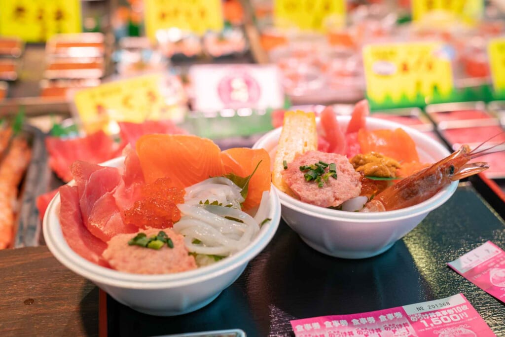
I'm checking: the chopped chive garnish at (151,240) further than 64 cm from the camera? no
From where this photo was taken, how far away is the seafood rice bowl at (164,222) in centimeters? roughly 41.5 cm
How far is the whole shrimp from me, looking through this camera in centimeters? roughly 43.9 cm
How far is the whole shrimp at (430,180) located from the seafood rice bowl at (164,222) in centimeters? roughly 18.2 cm
Calculate the distance from the salmon sashimi slice at (178,159) to the chopped chive garnish at (151,240). Answer in centimeters. roughly 8.4 cm
The salmon sashimi slice at (178,159) is how far from the camera in centimeters? roughly 44.6 cm
the depth at pixel (156,249) in centimeters? roughly 37.6 cm
How far from the camera would you say pixel (321,125) is in centimeters? roughly 51.2 cm
